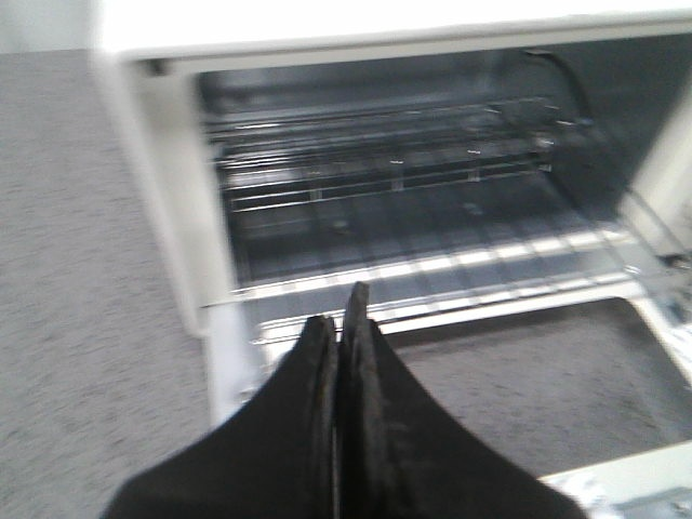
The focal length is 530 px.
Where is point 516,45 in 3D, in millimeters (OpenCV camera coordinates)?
(70, -78, 220)

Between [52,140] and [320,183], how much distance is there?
0.810 feet

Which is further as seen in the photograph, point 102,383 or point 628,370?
point 628,370

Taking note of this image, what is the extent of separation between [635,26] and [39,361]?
355mm

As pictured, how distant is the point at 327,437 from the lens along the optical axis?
8.4cm

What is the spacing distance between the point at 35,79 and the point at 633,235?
55.0 centimetres

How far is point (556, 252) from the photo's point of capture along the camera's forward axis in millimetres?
348

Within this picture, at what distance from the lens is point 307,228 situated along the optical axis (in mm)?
366

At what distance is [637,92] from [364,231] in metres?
0.197

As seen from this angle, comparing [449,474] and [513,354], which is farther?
[513,354]

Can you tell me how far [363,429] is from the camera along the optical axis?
0.081 metres

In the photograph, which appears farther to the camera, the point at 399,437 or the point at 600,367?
the point at 600,367

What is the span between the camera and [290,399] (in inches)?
3.19

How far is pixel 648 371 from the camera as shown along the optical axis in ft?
1.099

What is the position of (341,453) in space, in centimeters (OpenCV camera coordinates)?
(-0.1, 4.0, 9.8)

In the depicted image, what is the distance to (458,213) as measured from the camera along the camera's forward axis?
0.389 metres

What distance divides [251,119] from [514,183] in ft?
0.709

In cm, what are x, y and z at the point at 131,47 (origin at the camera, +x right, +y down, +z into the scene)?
(-7.3, -6.4, 18.0)

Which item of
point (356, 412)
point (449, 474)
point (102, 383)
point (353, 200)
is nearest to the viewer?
point (449, 474)

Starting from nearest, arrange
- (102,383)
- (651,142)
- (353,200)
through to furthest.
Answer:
(102,383)
(651,142)
(353,200)

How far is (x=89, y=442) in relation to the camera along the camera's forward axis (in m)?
0.283

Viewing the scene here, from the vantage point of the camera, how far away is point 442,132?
0.444 m

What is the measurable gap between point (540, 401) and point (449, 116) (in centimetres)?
24.5
